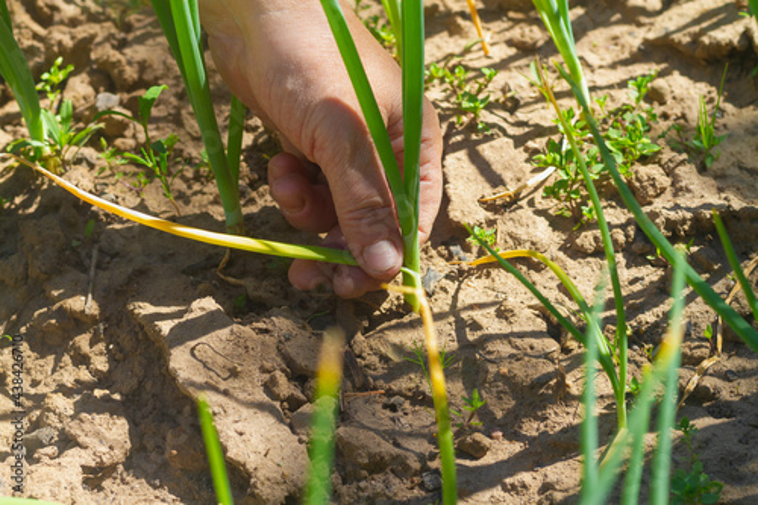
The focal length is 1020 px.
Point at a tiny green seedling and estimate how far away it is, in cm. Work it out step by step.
Location: (616, 138)
Edges: (552, 197), (655, 72)
Size in pixels = √((655 - 552)² + (197 - 72)²) = 162 px
Actual size ≈ 6.0 cm
Depth = focal length · actual size / size in pixels = 1020 · 6.0 / 162 = 37.8 cm
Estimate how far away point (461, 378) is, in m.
0.327
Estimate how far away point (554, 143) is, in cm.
38.4
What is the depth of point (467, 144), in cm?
39.6
